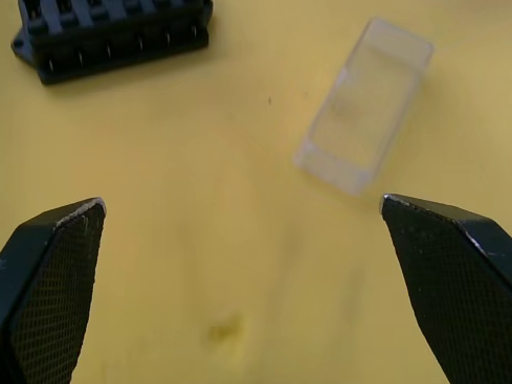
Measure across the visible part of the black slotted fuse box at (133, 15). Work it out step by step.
Actual size ≈ 10.5 cm
Endpoints: (13, 39), (211, 0)
Apparent size = sqrt((211 - 13)^2 + (39 - 0)^2) = 202 px
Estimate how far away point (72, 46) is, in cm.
19.7
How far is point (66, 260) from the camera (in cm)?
7.5
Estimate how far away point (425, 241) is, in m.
0.084
